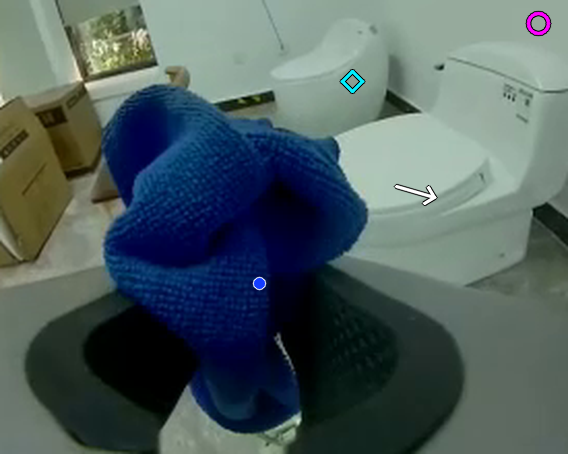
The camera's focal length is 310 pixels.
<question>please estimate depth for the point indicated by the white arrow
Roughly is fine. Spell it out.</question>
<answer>Twenty-five inches</answer>
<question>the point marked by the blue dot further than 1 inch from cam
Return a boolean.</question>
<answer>True</answer>
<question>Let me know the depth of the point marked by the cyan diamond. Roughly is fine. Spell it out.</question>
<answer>Fifty-five inches</answer>
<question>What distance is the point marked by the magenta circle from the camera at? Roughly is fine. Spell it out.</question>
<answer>Twenty-six inches</answer>
